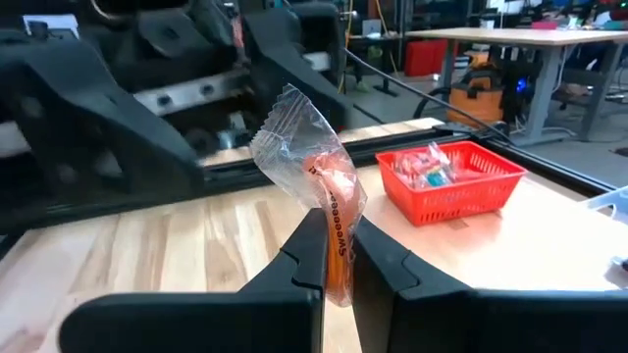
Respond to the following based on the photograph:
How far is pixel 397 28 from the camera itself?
13.730 ft

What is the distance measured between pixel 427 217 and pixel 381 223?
0.055 meters

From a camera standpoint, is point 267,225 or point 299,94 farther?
point 267,225

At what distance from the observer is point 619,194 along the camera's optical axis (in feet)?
0.931

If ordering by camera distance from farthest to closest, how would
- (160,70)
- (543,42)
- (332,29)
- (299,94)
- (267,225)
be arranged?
1. (543,42)
2. (267,225)
3. (332,29)
4. (160,70)
5. (299,94)

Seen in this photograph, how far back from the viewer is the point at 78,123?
108 mm

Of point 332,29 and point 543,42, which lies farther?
point 543,42

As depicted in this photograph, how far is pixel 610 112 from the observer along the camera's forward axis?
275.4cm

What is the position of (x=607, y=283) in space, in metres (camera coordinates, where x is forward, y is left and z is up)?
(0.289, -0.269, -0.100)

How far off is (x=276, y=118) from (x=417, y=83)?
14.655ft

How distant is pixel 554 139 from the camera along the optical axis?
104.34 inches

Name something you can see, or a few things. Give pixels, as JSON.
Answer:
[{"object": "clear wrapper", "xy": [319, 161]}]

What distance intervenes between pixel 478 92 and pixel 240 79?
3019 millimetres

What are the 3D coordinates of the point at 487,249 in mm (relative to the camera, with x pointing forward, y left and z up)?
(341, -187, -80)

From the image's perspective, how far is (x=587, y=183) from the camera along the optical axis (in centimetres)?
41.9

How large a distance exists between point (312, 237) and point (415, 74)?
479.2 centimetres

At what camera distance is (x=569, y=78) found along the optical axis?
2.611 meters

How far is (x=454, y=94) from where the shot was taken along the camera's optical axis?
9.469 ft
